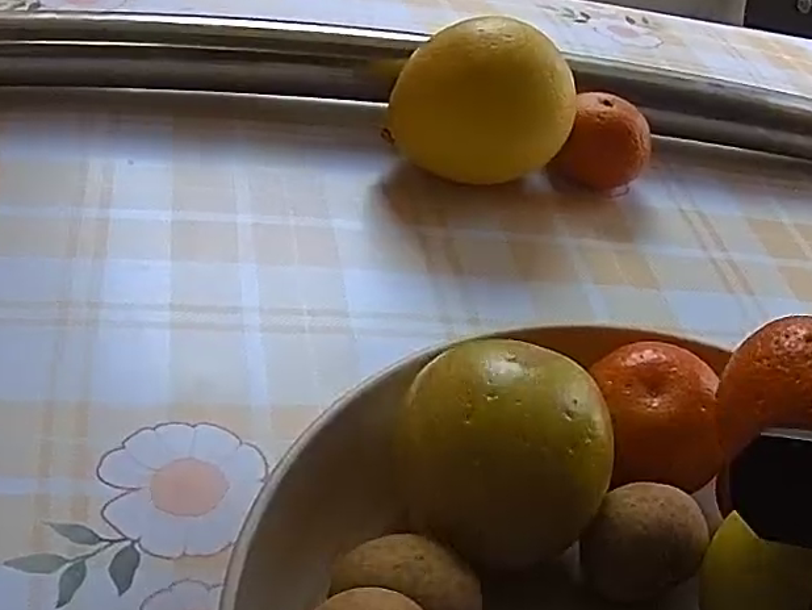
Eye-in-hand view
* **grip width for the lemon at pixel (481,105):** 6.1 centimeters
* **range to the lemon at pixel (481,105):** 30.0 centimeters
